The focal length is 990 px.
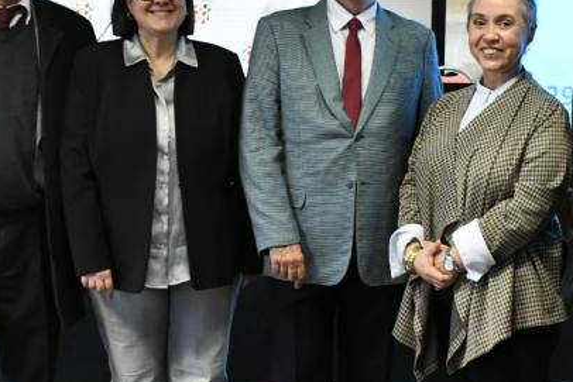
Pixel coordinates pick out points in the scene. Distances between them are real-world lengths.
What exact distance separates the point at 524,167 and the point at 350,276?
0.53m

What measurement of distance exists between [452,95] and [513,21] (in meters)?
0.24

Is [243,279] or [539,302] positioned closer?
[539,302]

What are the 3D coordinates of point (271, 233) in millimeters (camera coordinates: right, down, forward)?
(-35, 103, 2389)

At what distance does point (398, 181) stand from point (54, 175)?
0.87m

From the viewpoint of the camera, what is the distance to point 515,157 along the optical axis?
222 cm

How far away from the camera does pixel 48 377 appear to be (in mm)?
2729

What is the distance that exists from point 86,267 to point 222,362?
18.1 inches

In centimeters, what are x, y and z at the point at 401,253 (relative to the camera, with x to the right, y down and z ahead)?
(27, 15, 234)

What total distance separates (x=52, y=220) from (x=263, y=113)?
61 centimetres

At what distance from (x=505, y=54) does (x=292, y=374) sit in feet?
3.10

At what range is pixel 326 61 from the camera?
2.44m

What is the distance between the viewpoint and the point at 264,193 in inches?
95.1

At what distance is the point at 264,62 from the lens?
2469mm

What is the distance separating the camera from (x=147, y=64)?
2.53 meters

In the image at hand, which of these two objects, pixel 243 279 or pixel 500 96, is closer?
pixel 500 96

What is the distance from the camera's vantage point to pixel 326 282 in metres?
2.40

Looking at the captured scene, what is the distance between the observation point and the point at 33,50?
2593 millimetres

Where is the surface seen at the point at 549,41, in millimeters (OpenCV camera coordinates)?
(873, -495, 3266)

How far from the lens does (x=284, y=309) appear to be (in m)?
2.48
